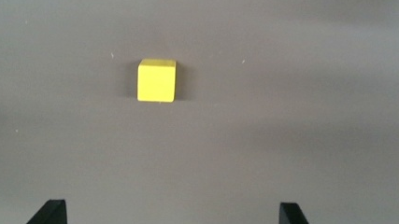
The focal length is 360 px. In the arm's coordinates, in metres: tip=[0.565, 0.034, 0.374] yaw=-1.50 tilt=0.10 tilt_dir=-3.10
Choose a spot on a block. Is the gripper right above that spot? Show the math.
Block: at (156, 81)
Where the gripper would land: (191, 66)
Error right in the picture ≈ -0.045 m
Error up in the picture ≈ -0.011 m
Picture right, in the arm's axes = (cos(yaw), sin(yaw)) = (cos(-1.50), sin(-1.50)) = (0.071, -0.997)
Picture up, in the arm's axes = (-sin(yaw), cos(yaw)) = (0.997, 0.071)
Move = error right · picture right + error up · picture up = -0.045 · (0.071, -0.997) + (-0.011) · (0.997, 0.071) = (-0.014, 0.044) m
Target = tip + move = (0.565, 0.034) + (-0.014, 0.044) = (0.551, 0.078) m
Distance to move = √((-0.014)² + 0.044²) = 0.046 m
Lined up (within 0.02 m)? 0.046 ≥ 0.02, so no
